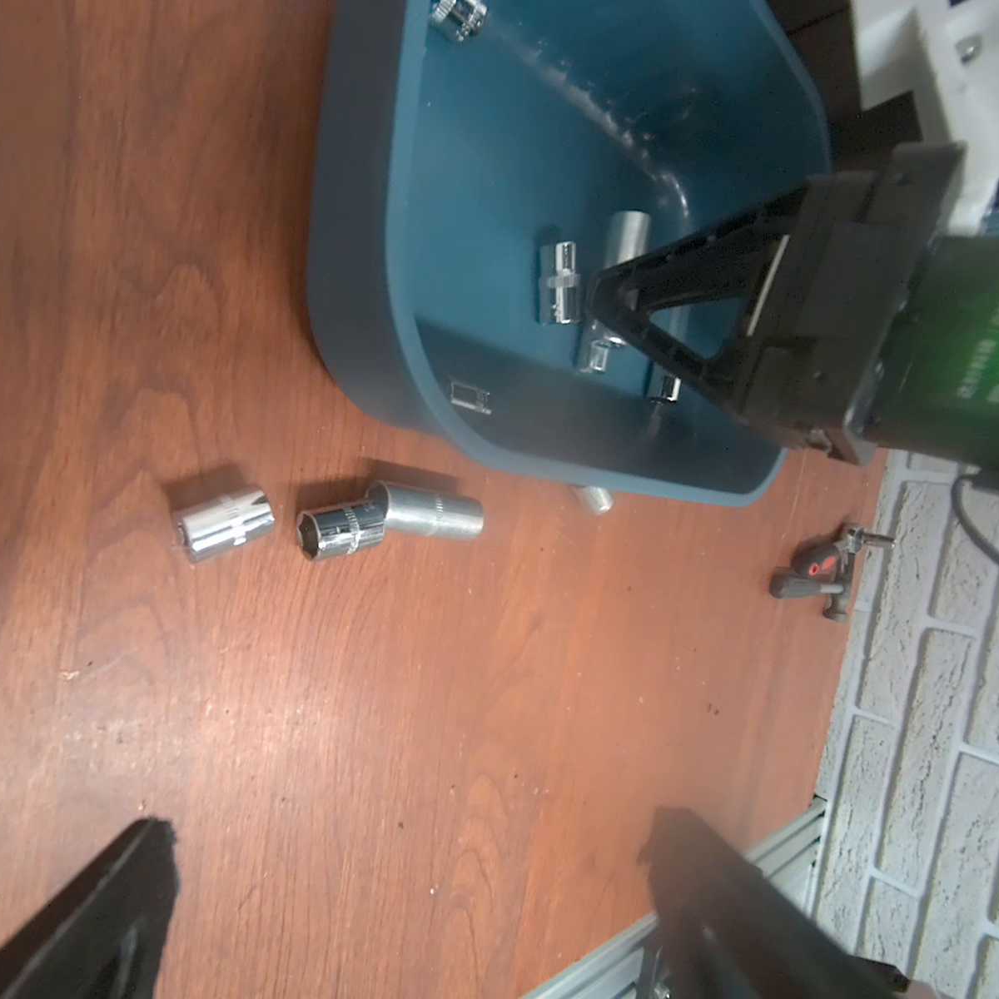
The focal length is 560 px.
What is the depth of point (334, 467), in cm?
19.8
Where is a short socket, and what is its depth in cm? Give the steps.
Pixel: (232, 518)
Edge pixels: (180, 540), (271, 506)
Size in pixels = sqrt((271 - 180)**2 + (540 - 506)**2) = 97 px
Real size ~ 2.6 cm
Distance from the camera = focal length * real size / size in pixels = 560 * 2.6 / 97 = 15.0 cm
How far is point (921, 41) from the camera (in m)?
0.185
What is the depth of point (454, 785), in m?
0.262
